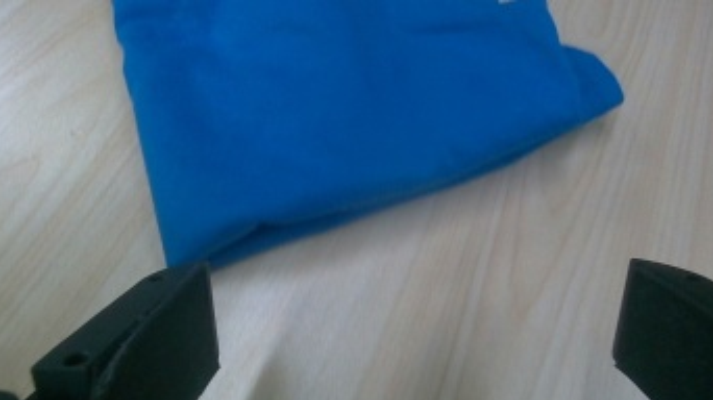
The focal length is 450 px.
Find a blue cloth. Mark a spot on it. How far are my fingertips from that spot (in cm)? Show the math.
Where the fingertips would meet: at (407, 280), depth ≈ 11.4 cm
Blue cloth: at (324, 107), depth ≈ 15.4 cm
Ahead = object depth - fingertip depth = 15.4 - 11.4 = 4.0 cm
Right of the fingertips ≈ -2.5 cm
Down from the fingertips ≈ -5.6 cm
Total distance = √(ahead² + right² + down²) = √(4.0² + (-2.5)² + (-5.6)²) = 7.3 cm
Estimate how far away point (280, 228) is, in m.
0.146
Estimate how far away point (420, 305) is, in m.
0.138
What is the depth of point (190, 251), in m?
0.130
